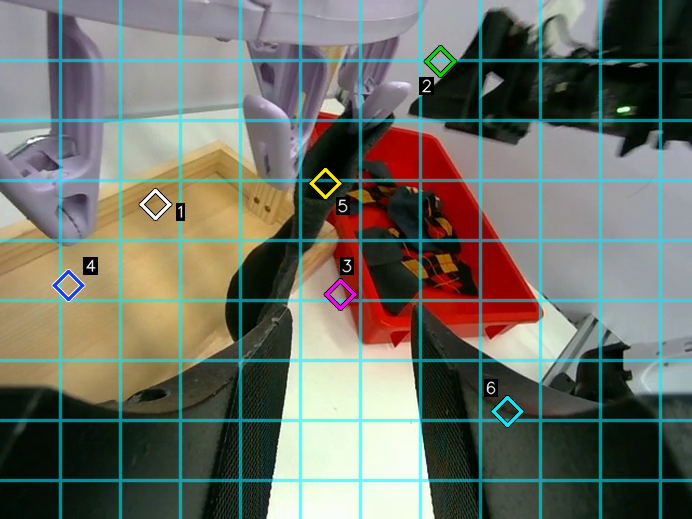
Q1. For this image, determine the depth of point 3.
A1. roughly 59.7 cm

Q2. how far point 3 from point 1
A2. roughly 27.7 cm

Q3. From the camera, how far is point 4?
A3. roughly 45.0 cm

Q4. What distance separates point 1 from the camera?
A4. roughly 56.3 cm

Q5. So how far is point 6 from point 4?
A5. roughly 50.8 cm

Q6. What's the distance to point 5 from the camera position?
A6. roughly 19.5 cm

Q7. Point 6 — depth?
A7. roughly 6.1 cm

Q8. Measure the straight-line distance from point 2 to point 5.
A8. roughly 77.0 cm

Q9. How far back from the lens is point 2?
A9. roughly 84.5 cm

